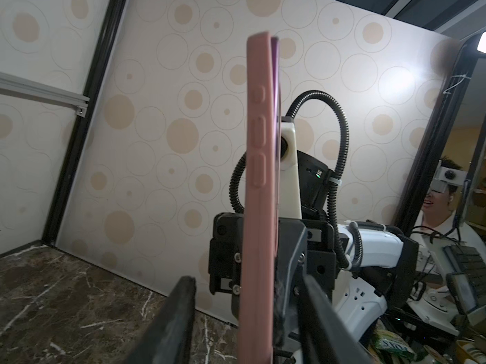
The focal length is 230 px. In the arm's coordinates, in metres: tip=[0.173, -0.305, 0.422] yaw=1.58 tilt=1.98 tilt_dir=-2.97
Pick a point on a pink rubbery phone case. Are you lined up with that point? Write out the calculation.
Pink rubbery phone case: pixel (262, 139)
Where the gripper would land if lowered vertically: below the picture
Gap right in the picture ≈ -0.013 m
Gap up in the picture ≈ -0.014 m, ignoring height (the point only appears above the landing spot because of the viewpoint)
Picture right, in the arm's axes = (cos(yaw), sin(yaw)) = (cos(1.58), sin(1.58)) = (-0.009, 1.000)
Picture up, in the arm's axes = (-sin(yaw), cos(yaw)) = (-1.000, -0.009)
Move = gap right · picture right + gap up · picture up = -0.013 · (-0.009, 1.000) + (-0.014) · (-1.000, -0.009) = (0.014, -0.013) m
Target = tip + move = (0.173, -0.305) + (0.014, -0.013) = (0.187, -0.318) m
Distance to move = √(0.014² + (-0.013)²) = 0.019 m
Lined up (within 0.02 m)? 0.019 < 0.02, so yes
